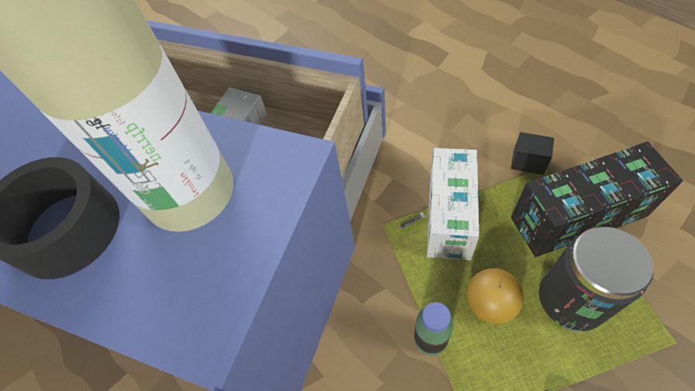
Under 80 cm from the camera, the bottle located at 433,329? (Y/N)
Y

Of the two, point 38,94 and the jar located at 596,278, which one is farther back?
jar located at 596,278

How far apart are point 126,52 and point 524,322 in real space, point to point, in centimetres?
54.1

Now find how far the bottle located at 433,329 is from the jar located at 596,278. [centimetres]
17.7

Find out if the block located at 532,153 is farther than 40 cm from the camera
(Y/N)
Y

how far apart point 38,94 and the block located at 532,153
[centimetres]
60.2

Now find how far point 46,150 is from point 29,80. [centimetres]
26.8

